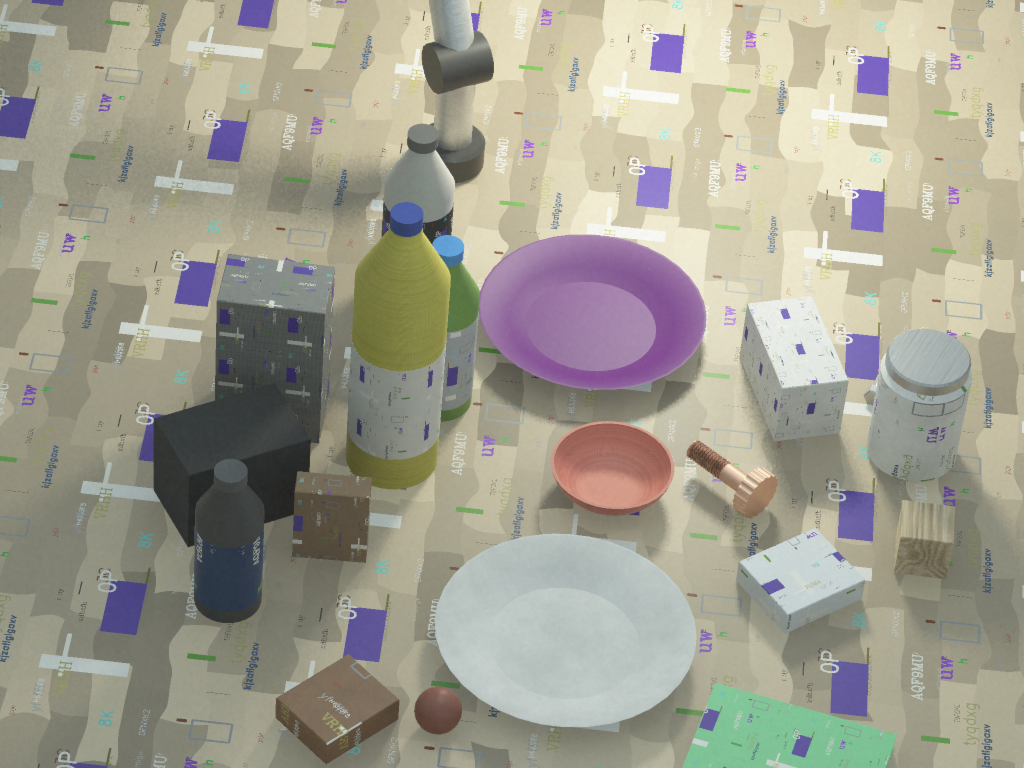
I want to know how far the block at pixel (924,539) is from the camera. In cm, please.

Approx. 368 centimetres.

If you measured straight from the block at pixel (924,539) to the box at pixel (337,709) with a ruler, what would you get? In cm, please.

Approx. 58 centimetres.

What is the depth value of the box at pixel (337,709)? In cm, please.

Approx. 351 centimetres.

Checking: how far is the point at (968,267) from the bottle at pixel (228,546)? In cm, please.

Approx. 91 centimetres.

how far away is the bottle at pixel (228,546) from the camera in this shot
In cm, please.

Approx. 355 centimetres.

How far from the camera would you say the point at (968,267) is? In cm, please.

Approx. 404 centimetres.

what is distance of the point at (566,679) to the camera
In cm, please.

Approx. 359 centimetres.

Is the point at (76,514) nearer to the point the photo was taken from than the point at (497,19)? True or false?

True.

